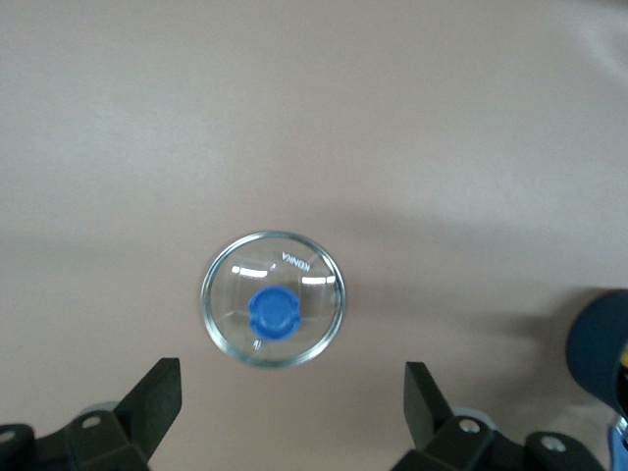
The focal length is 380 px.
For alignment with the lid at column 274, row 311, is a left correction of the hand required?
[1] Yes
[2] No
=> 1
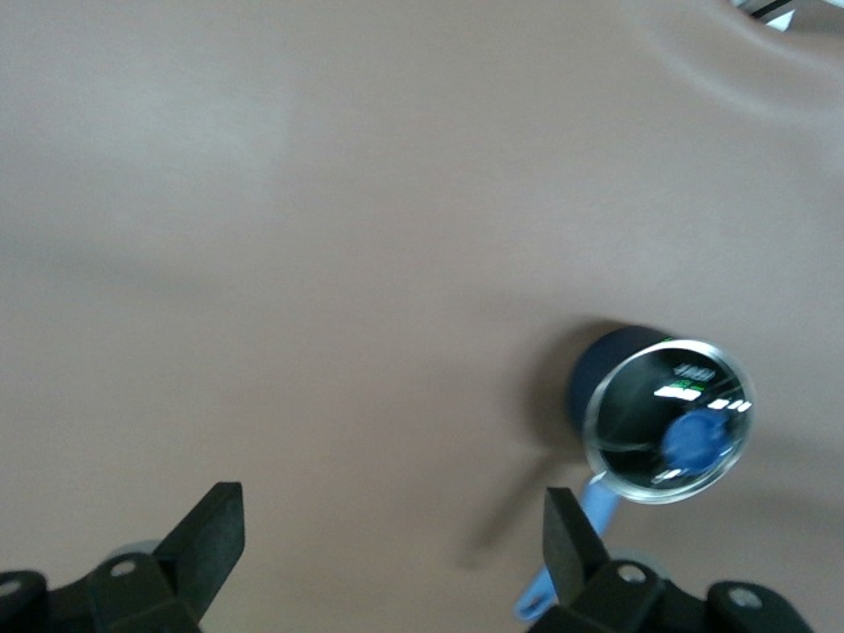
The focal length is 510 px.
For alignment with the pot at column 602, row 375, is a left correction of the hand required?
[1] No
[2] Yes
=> 1
